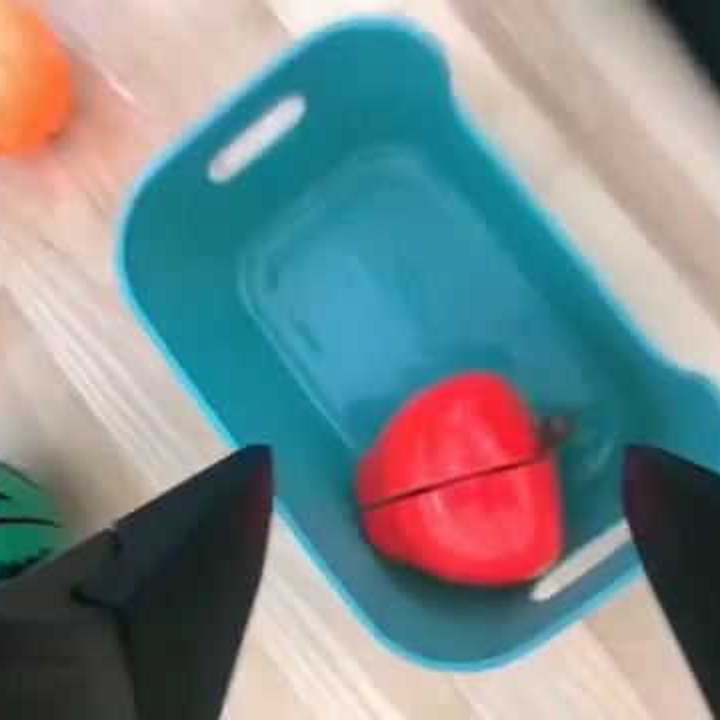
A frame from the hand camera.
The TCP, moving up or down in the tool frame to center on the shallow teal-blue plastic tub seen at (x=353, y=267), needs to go 1.3 cm up.
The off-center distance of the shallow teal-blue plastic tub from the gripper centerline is 2.4 cm to the left.
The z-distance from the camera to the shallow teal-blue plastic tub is 21.3 cm.
